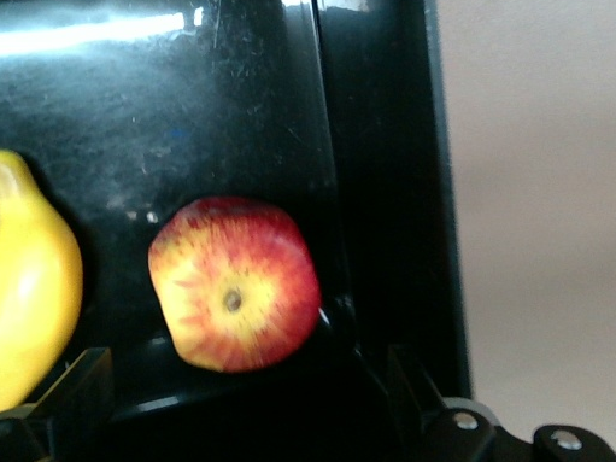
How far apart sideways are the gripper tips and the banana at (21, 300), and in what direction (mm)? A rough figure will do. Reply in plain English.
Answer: Around 94 mm to the left.
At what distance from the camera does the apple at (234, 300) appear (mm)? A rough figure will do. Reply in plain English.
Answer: The depth is 176 mm.
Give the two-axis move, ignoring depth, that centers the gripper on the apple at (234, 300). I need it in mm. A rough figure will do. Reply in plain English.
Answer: Needs 8 mm to the left and 16 mm up to point at the apple at (234, 300).
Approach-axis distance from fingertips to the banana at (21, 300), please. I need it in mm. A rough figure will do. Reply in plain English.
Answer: Something like 23 mm.
